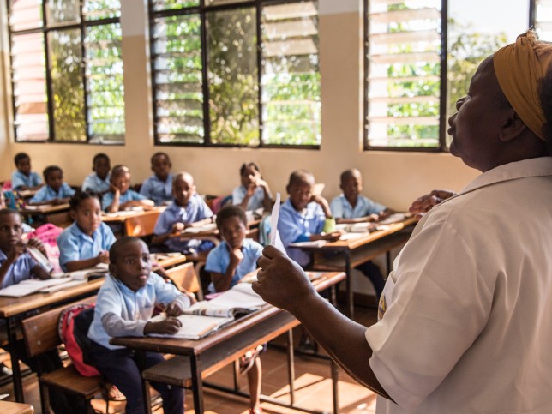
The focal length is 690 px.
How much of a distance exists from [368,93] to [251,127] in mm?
1229

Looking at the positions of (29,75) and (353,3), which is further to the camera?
(29,75)

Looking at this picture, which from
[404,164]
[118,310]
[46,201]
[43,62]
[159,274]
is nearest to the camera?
[118,310]

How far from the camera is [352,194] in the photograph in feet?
17.7

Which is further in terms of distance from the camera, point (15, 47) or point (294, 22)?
point (15, 47)

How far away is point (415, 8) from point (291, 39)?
112 cm

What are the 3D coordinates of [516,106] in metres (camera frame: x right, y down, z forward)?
(0.33, -0.14, 0.98)

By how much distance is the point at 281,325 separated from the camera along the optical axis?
9.79 ft

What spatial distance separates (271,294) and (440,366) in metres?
0.30

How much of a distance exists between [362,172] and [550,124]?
462cm

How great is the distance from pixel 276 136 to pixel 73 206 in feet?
7.81

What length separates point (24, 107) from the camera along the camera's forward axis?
8.35 metres

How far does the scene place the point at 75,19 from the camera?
756 centimetres

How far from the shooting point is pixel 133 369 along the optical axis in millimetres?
2774

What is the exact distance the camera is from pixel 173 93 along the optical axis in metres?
6.86

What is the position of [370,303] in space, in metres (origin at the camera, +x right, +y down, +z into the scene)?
(0.77, 0.78, 5.63)

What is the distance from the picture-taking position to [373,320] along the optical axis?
5.25 metres

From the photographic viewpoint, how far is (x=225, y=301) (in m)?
2.81

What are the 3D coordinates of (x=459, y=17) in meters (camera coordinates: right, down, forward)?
(1.34, -1.38, 5.10)

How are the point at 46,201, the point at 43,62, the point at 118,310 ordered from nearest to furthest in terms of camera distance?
the point at 118,310 → the point at 46,201 → the point at 43,62

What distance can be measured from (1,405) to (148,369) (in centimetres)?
79

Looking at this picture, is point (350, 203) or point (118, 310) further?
point (350, 203)

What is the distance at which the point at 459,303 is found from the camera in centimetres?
93
